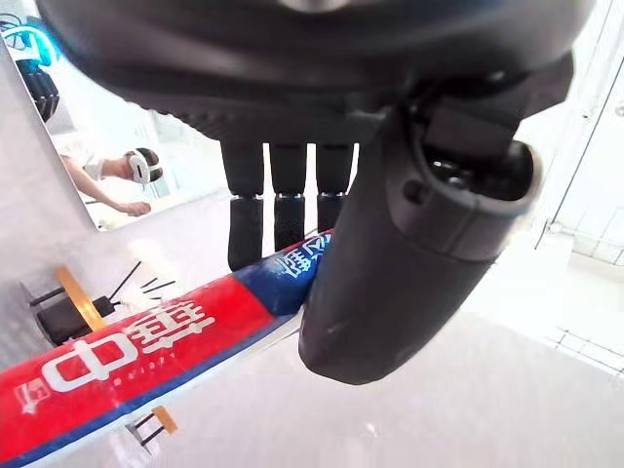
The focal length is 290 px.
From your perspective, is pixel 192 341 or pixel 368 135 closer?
pixel 368 135

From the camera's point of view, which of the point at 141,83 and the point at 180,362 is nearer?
the point at 141,83

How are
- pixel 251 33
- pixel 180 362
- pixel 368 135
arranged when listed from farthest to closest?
pixel 180 362
pixel 368 135
pixel 251 33

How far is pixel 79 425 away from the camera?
71mm

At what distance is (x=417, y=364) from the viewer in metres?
0.76

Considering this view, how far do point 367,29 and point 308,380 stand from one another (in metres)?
0.77

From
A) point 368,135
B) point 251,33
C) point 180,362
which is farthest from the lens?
point 180,362

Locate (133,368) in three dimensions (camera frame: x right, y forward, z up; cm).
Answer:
(-5.1, 8.2, -3.4)

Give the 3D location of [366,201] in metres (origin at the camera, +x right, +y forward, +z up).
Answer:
(0.011, 0.061, 0.009)

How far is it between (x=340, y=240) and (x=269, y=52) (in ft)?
0.13

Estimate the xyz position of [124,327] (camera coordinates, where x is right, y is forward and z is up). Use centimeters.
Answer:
(-6.0, 9.1, -2.5)

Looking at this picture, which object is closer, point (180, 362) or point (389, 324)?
point (389, 324)

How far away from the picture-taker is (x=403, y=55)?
1.68 inches

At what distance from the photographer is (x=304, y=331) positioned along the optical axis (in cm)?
8.8

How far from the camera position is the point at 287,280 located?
0.11 metres

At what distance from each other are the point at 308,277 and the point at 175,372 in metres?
0.05

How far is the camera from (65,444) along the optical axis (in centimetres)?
7.0

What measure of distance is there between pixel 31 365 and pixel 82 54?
0.08 meters

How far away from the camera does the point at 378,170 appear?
0.190 feet

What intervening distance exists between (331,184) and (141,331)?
0.330 feet

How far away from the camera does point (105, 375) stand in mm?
79

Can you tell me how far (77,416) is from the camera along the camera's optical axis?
2.82 inches

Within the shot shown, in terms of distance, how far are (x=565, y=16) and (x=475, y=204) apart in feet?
0.08
